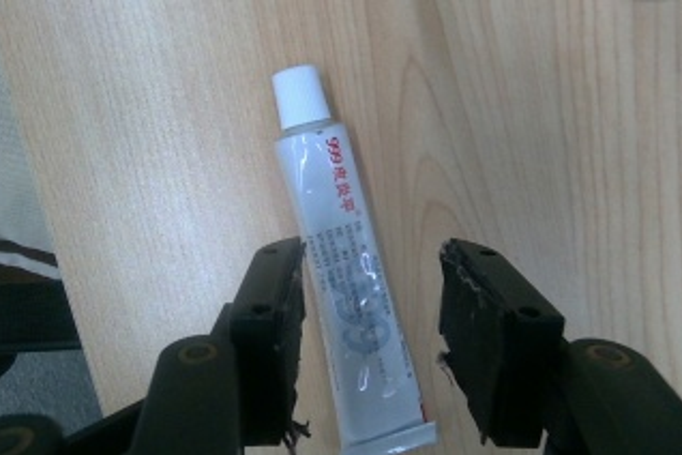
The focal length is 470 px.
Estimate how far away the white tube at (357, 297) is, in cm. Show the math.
Physical span ≈ 12.4 cm
Opposite edges: (309, 66), (390, 453)
Span in the image = sqrt((390 - 309)^2 + (453 - 66)^2) = 395 px
Depth = focal length * physical span / span in the image = 470 * 12.4 / 395 = 14.8 cm
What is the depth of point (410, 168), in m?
0.153
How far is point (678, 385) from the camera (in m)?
0.167
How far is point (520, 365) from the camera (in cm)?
7.5
